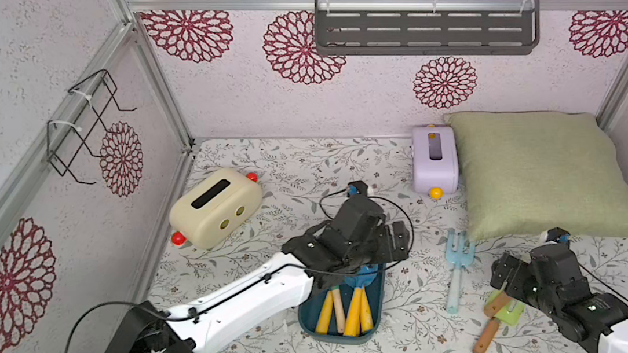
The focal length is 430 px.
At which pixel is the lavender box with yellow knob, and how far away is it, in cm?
(435, 161), 106.6 cm
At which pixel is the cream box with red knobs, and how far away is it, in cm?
(213, 209), 96.7 cm
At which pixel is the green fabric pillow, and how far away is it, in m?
(558, 172), 0.990 m
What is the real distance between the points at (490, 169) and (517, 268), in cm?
31.8
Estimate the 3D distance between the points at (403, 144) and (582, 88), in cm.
50.7
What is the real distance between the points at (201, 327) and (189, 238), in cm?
55.8
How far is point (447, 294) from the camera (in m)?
0.932
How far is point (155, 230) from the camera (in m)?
1.107
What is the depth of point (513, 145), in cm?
105.2
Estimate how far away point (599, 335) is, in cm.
56.7
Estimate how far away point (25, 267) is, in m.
0.706
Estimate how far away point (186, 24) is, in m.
1.006
